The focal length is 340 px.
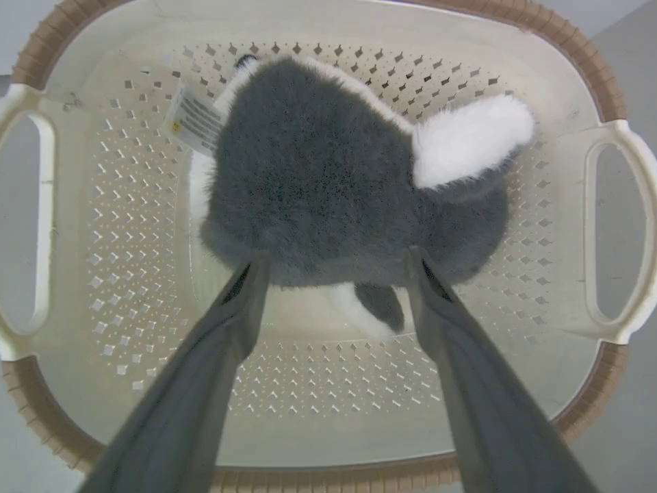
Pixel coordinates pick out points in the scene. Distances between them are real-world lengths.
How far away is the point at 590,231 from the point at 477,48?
4.68 inches

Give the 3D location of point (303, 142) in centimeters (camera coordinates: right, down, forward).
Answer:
(-1.4, -5.3, 16.9)

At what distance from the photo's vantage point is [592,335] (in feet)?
0.557

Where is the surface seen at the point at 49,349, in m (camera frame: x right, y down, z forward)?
(-0.129, 0.048, 0.157)

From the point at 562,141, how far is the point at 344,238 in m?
0.141

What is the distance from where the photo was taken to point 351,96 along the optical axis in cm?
18.3

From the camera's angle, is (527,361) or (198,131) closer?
(198,131)

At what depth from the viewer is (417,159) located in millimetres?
185

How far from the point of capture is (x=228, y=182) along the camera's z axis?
0.558ft

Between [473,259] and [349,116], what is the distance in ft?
0.399

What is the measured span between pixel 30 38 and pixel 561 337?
0.986 ft

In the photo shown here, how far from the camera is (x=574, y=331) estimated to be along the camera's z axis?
0.180 metres

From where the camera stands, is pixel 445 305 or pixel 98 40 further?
pixel 98 40

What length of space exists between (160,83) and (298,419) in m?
0.214

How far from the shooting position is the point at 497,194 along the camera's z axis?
204 millimetres

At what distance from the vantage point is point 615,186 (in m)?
0.317

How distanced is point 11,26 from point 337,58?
0.200 m

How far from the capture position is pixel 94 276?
19.1 cm

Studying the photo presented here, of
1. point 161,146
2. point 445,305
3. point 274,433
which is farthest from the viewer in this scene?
point 161,146

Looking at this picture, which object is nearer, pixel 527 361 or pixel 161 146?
pixel 527 361

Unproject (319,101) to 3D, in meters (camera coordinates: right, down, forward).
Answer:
(-0.005, -0.076, 0.174)

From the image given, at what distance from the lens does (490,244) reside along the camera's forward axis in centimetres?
21.5

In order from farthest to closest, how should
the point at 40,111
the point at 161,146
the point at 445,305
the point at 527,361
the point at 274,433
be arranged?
the point at 161,146, the point at 527,361, the point at 274,433, the point at 40,111, the point at 445,305
